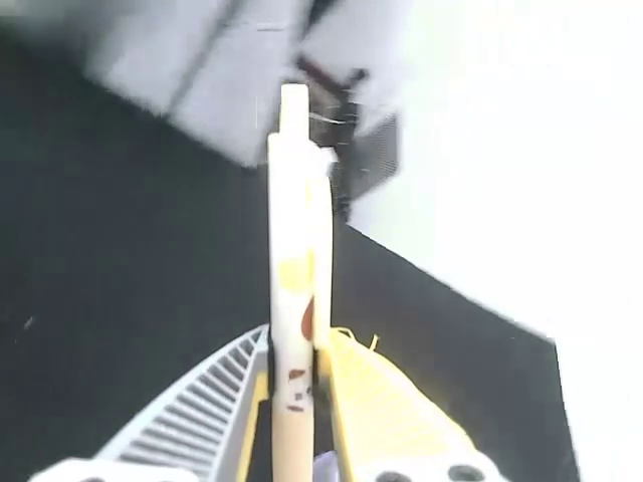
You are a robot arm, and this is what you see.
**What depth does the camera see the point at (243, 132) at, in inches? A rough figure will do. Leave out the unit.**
21

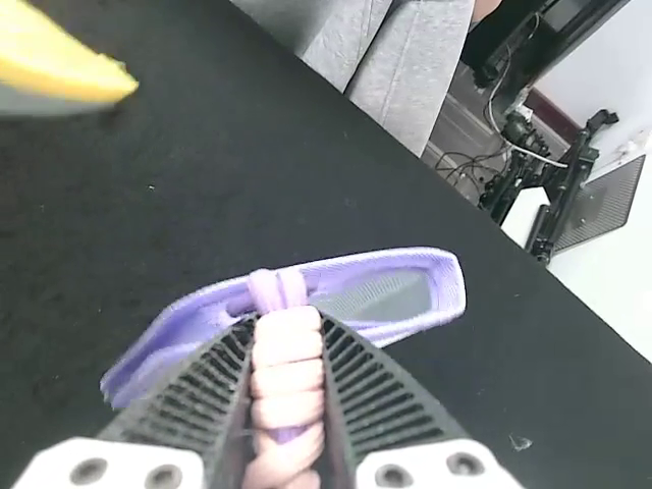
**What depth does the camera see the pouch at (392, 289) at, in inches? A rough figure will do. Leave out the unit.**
6

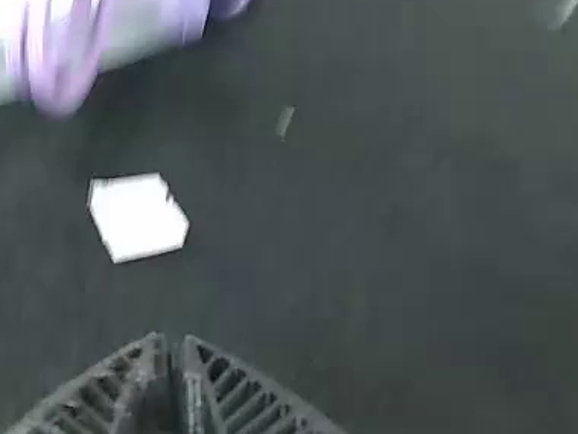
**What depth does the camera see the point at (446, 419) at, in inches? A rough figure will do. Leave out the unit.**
8

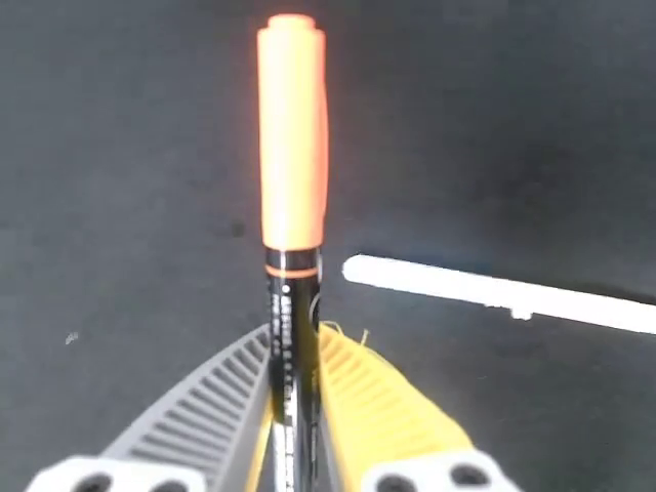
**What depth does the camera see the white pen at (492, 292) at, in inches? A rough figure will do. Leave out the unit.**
9

